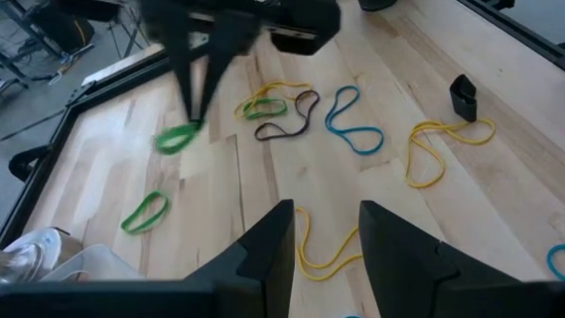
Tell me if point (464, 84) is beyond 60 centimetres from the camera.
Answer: no
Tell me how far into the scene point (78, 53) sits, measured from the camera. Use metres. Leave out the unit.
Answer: 3.791
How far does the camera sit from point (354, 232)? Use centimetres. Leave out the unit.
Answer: 28.9
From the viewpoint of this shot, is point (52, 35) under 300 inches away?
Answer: yes
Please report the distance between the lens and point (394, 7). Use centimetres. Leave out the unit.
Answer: 50.0
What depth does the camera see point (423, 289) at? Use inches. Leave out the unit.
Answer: 2.4
